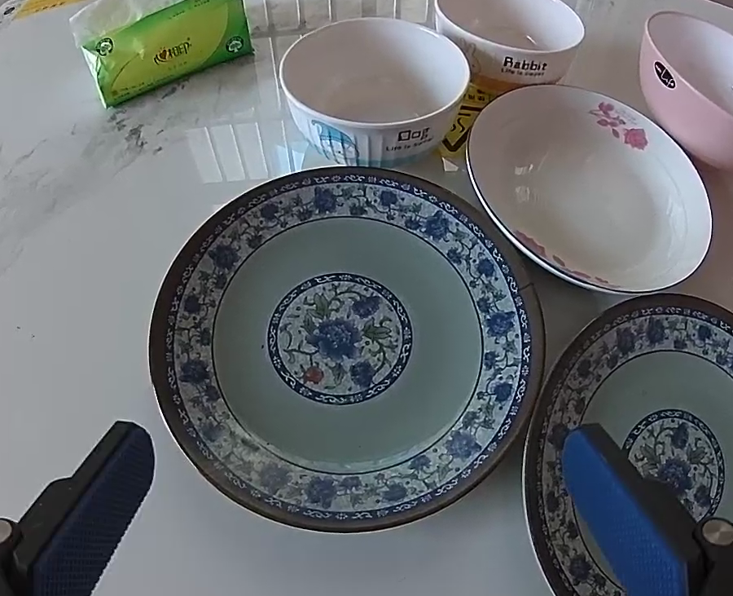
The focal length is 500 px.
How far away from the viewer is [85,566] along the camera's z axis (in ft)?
0.237

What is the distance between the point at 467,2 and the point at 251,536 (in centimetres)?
39.5

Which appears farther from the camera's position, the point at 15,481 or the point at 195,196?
the point at 195,196

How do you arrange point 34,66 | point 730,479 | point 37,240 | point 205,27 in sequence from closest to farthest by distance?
1. point 730,479
2. point 37,240
3. point 205,27
4. point 34,66

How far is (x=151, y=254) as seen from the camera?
0.286 metres

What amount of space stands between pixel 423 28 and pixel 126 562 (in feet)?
1.188

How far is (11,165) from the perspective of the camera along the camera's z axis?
1.079 ft

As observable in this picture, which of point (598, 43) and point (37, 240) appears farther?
point (598, 43)

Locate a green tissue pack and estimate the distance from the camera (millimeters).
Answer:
[166, 48], 328 millimeters

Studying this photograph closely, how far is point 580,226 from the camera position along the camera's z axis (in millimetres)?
296

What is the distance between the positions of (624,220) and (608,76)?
171 mm

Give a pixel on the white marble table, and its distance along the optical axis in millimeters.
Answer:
(40, 244), 291 millimeters

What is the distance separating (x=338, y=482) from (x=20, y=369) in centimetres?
20.3

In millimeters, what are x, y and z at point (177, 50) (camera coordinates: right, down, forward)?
(-146, -191, 335)

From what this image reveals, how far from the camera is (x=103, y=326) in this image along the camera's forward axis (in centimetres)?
26.3

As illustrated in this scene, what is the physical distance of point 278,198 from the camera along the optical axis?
0.282 meters

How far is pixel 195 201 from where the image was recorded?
0.305 meters

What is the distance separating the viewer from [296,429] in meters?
0.233

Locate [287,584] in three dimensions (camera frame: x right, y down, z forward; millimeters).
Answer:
(-36, 134, 203)
